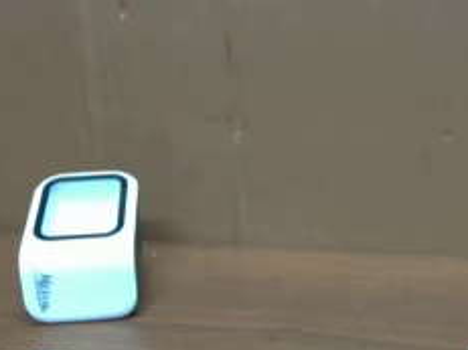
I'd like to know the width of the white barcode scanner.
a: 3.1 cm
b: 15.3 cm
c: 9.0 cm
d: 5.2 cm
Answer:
c
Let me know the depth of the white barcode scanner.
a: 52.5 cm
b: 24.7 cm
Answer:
a
